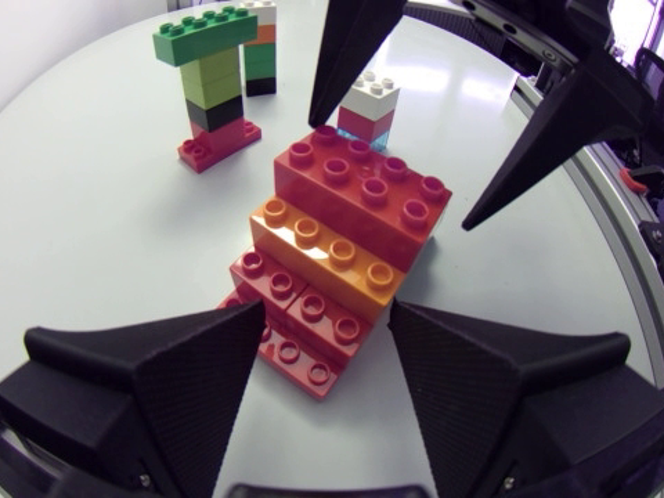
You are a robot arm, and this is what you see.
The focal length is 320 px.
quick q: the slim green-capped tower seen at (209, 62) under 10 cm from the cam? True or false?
False

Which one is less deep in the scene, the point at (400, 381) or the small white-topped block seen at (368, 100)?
The point at (400, 381).

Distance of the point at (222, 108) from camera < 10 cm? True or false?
False

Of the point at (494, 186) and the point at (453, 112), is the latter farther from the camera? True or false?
True

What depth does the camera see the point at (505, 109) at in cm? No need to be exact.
Maybe 34 cm.

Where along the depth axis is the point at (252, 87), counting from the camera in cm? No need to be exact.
It's roughly 27 cm from the lens.

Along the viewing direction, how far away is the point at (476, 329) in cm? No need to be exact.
I'd say 8 cm.

